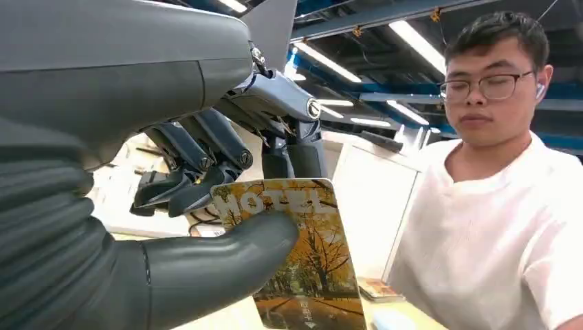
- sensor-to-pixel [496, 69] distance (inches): 18.4
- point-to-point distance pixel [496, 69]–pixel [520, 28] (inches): 2.5
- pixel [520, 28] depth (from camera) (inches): 17.7
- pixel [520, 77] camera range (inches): 18.2
